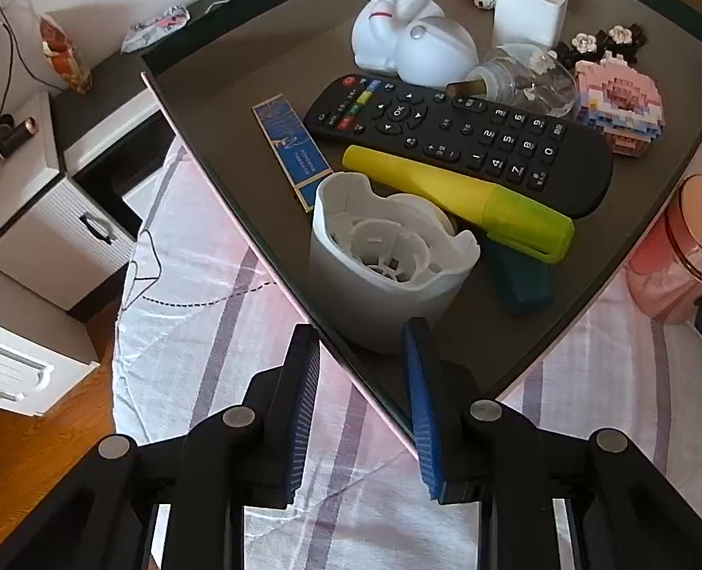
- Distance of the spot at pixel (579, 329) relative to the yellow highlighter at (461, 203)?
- 7.5 centimeters
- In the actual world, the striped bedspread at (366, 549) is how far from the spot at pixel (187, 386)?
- 9.9 centimeters
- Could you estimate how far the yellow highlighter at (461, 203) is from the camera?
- 14.1 centimeters
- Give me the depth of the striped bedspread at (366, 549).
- 13.3 centimeters
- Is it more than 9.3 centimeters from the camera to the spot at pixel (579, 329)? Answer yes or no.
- Yes
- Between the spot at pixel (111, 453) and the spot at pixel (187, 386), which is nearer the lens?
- The spot at pixel (111, 453)
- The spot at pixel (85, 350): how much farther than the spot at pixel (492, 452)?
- 87.9 centimeters
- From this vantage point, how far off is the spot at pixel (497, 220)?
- 13.4 centimeters
